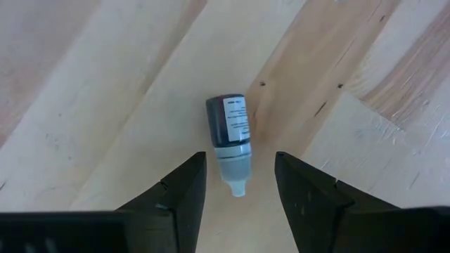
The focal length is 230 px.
1. Do you know how wide the white-capped dark food-coloring bottle is?
about 0.016 m
2. Tell me how long the white-capped dark food-coloring bottle is, end to end.
about 0.049 m
3. Depth estimate for the white-capped dark food-coloring bottle, please.
about 0.103 m
